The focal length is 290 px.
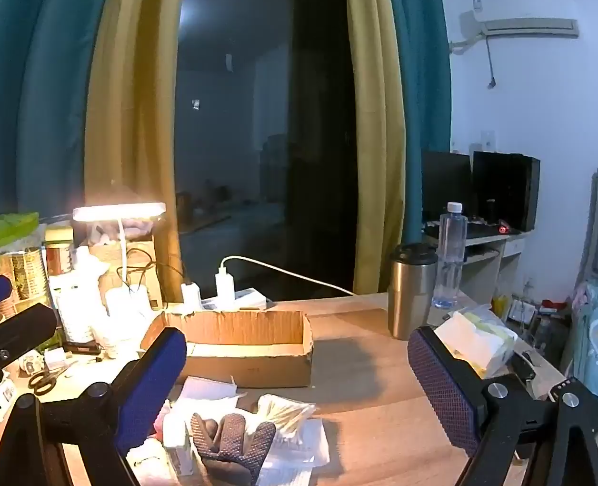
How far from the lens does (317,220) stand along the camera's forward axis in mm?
1181

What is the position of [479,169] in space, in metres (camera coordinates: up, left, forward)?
(0.468, -1.141, 1.566)

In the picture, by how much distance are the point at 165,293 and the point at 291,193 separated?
0.620 meters

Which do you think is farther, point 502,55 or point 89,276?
point 502,55

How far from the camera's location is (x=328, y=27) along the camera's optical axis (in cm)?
111.6

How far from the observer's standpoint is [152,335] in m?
0.428

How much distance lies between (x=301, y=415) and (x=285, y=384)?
0.083 meters

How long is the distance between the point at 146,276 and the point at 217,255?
16.75 inches

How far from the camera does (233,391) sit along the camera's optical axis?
376 mm

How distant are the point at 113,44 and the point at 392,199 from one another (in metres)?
1.046

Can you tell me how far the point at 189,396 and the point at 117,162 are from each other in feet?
1.790

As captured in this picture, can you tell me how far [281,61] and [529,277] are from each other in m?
1.996

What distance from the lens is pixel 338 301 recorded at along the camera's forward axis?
0.663 m

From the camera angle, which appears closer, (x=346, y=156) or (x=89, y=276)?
(x=89, y=276)

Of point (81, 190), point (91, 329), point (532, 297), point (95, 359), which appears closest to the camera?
point (95, 359)

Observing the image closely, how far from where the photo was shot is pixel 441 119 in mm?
1408

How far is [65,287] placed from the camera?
418 mm

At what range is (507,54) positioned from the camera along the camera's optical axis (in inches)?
53.18

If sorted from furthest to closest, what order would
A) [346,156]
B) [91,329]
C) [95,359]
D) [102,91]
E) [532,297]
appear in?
[532,297] > [346,156] > [102,91] > [91,329] > [95,359]

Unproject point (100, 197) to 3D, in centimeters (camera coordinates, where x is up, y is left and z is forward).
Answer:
(11.4, 49.0, 60.0)

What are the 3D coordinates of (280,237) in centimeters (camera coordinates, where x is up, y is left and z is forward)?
(2.1, 7.3, 113.7)

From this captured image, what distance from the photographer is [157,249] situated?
26.04 inches
